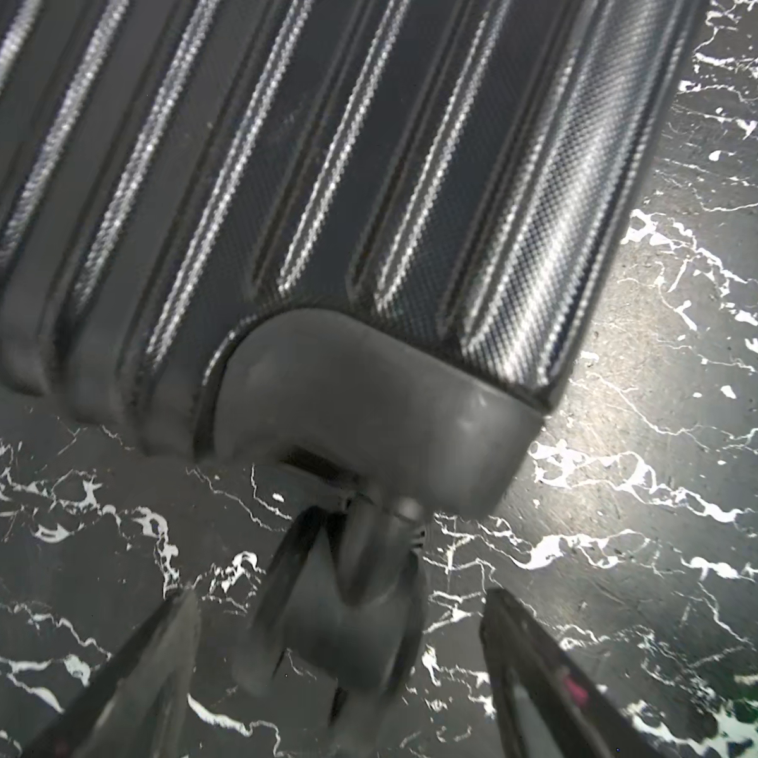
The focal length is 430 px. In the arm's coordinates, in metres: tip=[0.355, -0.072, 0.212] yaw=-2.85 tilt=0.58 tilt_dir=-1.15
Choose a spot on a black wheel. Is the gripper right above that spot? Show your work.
Black wheel: at (342, 629)
Where the gripper would land: (350, 594)
Gap right in the picture ≈ -0.003 m
Gap up in the picture ≈ -0.009 m
Picture right, in the arm's axes = (cos(yaw), sin(yaw)) = (cos(-2.85), sin(-2.85)) = (-0.958, -0.287)
Picture up, in the arm's axes = (-sin(yaw), cos(yaw)) = (0.287, -0.958)
Move = gap right × picture right + gap up × picture up = -0.003 × (-0.958, -0.287) + (-0.009) × (0.287, -0.958) = (0.000, 0.009) m
Goal = tip + move = (0.355, -0.072) + (0.000, 0.009) = (0.355, -0.063) m
Distance to move = √(0.000² + 0.009²) = 0.009 m
Lined up (within 0.02 m)? 0.009 < 0.02, so yes
